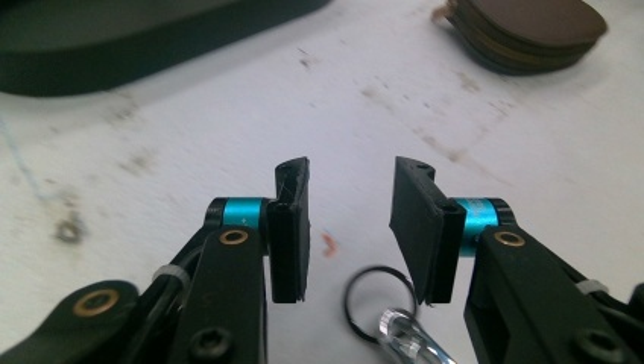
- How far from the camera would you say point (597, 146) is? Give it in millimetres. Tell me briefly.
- The distance from the camera to point (597, 146) is 210mm.
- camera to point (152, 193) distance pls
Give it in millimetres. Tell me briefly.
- The camera is separated from point (152, 193) by 162mm.
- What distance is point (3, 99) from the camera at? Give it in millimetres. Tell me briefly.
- Point (3, 99) sits 188mm from the camera.
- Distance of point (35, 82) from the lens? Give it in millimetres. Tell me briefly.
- Point (35, 82) has a depth from the camera of 182mm.
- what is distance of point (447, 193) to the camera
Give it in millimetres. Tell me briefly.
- The distance between the lens and point (447, 193) is 178mm.
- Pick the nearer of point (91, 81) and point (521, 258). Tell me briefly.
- Out of point (91, 81) and point (521, 258), closest to the camera is point (521, 258).
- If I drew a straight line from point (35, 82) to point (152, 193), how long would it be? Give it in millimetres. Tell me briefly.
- Measured point to point, point (35, 82) and point (152, 193) are 100mm apart.
